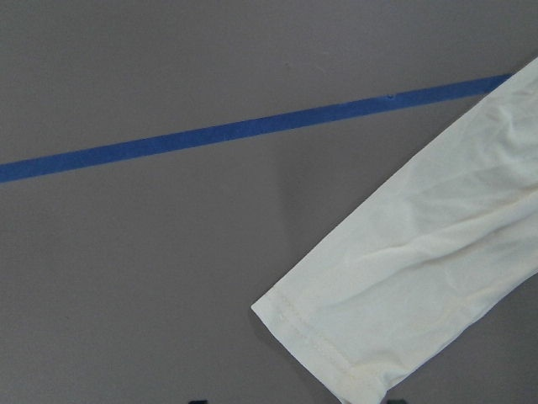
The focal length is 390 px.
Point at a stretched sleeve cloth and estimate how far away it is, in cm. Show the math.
Pixel: (441, 241)
Endpoints: (389, 178), (495, 302)
Apparent span = sqrt((495 - 389)^2 + (302 - 178)^2) = 163 px
True span: about 10.4 cm
Depth = focal length * true span / apparent span = 390 * 10.4 / 163 = 24.9 cm
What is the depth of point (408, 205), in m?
0.240
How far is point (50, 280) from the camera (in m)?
0.216
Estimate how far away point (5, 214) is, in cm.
21.3
